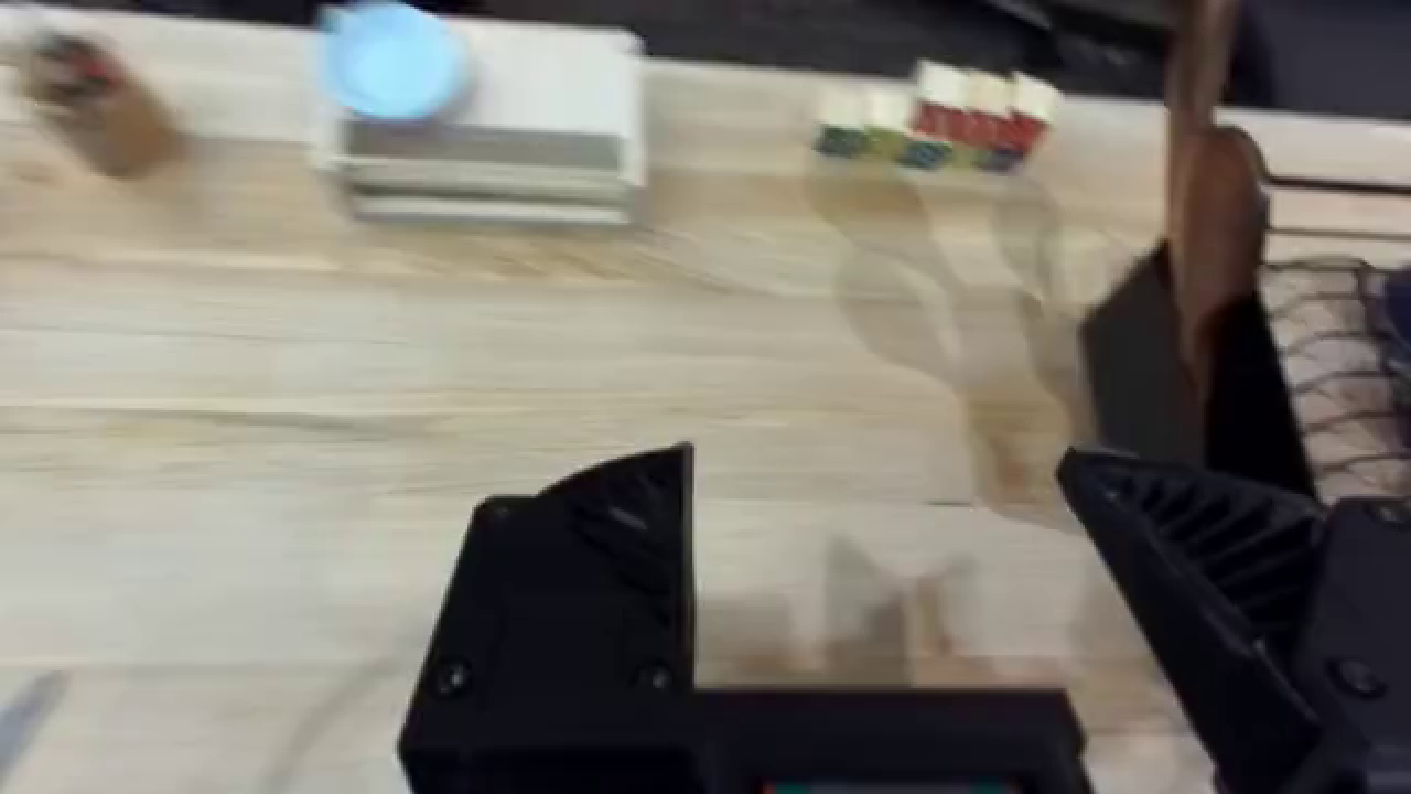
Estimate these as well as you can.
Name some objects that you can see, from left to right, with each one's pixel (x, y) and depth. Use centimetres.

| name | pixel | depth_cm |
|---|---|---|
| brown jar | [78, 87] | 43.8 |
| light blue round lid | [386, 58] | 46.1 |
| white box | [547, 126] | 47.8 |
| small colorful box | [841, 120] | 54.1 |
| small colorful box | [887, 113] | 54.5 |
| small colorful box | [924, 153] | 55.8 |
| small colorful box | [938, 113] | 52.7 |
| small colorful box | [1002, 162] | 57.1 |
| small colorful box | [1035, 102] | 53.0 |
| black wire basket | [1348, 376] | 57.1 |

